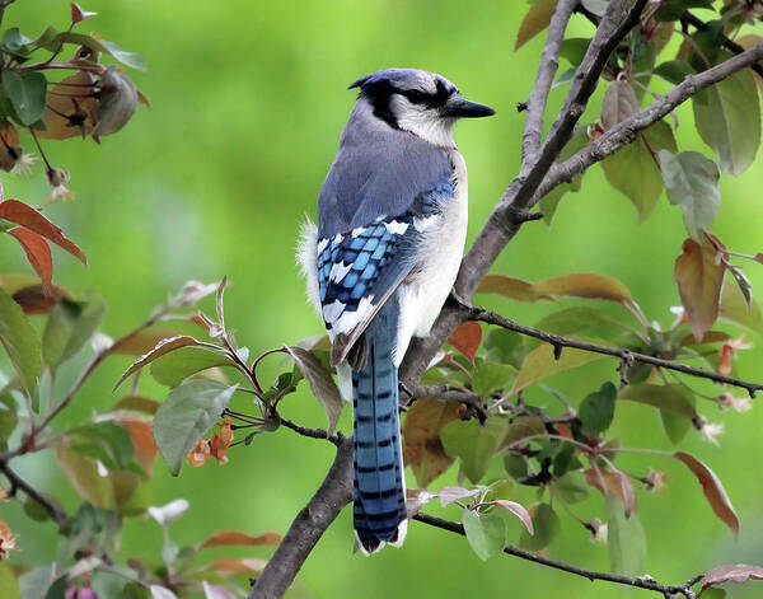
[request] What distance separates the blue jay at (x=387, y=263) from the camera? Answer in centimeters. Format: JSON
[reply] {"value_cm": 79.6}
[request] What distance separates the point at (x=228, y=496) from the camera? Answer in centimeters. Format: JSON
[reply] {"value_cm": 111.1}
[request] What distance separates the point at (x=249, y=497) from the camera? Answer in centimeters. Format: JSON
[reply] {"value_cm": 111.4}
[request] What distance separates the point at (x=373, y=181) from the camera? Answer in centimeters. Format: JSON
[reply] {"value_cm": 85.7}
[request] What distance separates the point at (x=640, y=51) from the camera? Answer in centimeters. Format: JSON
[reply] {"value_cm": 76.0}
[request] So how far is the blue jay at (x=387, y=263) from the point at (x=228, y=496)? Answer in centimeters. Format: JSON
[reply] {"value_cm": 36.3}
